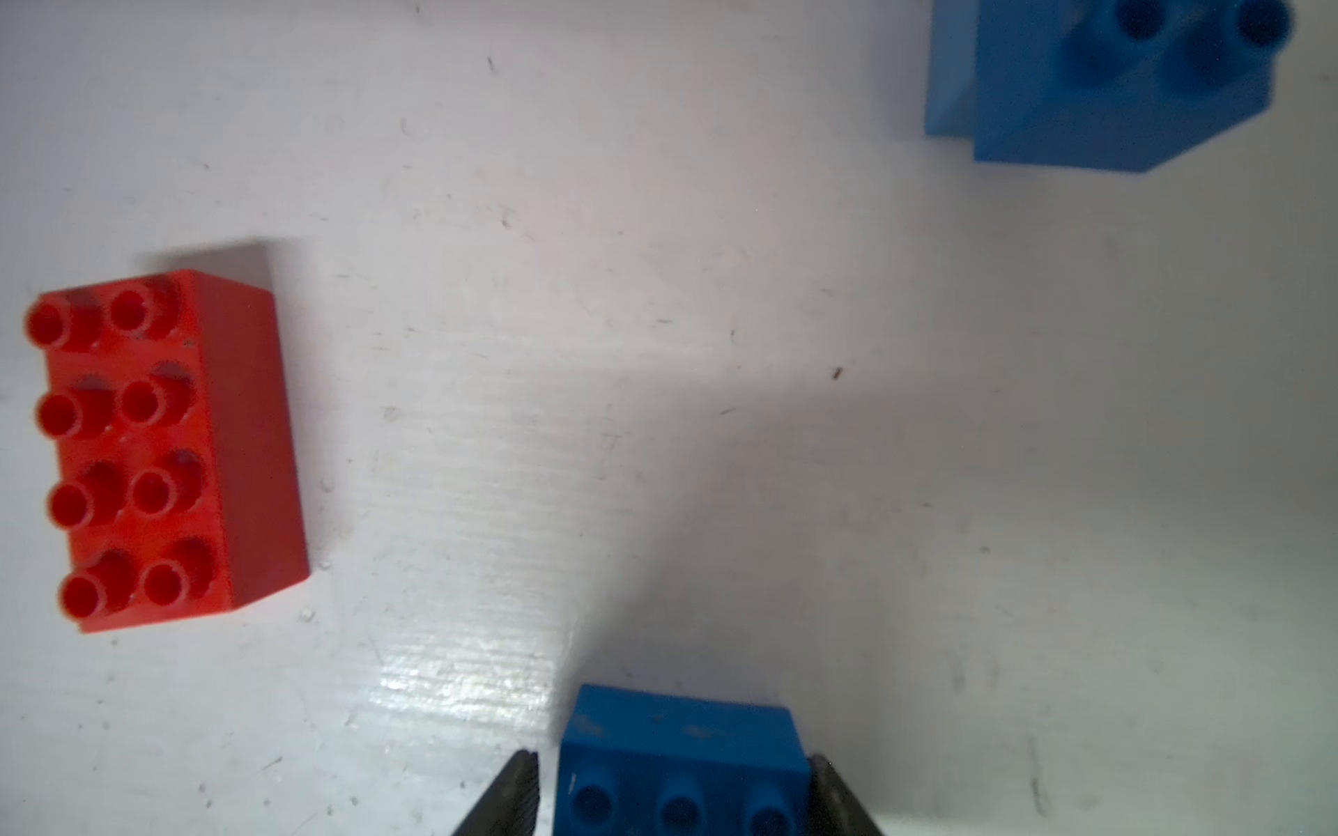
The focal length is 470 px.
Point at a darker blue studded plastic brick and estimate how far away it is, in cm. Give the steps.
Location: (666, 764)
Opposite edges: (559, 759), (808, 781)
Size in pixels = √((808 - 559)² + (781 - 759)²) = 250 px
Physical size ≈ 4.4 cm
Depth = focal length × physical size / size in pixels = 470 × 4.4 / 250 = 8.3 cm
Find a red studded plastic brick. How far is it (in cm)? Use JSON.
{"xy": [164, 405], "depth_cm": 8.1}
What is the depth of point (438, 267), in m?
0.095
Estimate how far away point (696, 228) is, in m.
0.093
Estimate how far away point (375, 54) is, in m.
0.090
